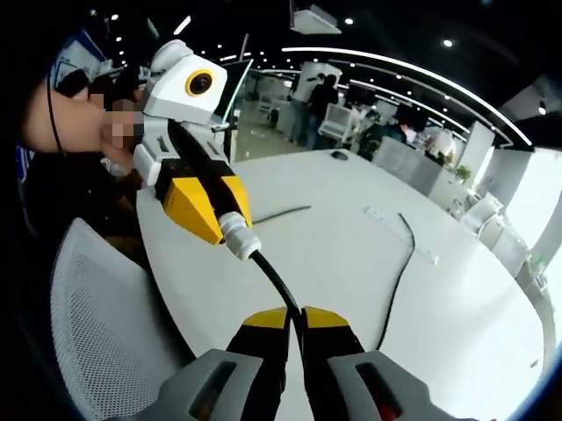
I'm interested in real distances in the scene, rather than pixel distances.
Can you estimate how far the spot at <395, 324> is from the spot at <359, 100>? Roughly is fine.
142 inches.
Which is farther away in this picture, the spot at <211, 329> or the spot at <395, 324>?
The spot at <395, 324>.
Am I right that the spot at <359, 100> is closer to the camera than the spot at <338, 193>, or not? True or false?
False.
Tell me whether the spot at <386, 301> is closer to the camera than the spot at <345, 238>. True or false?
True.
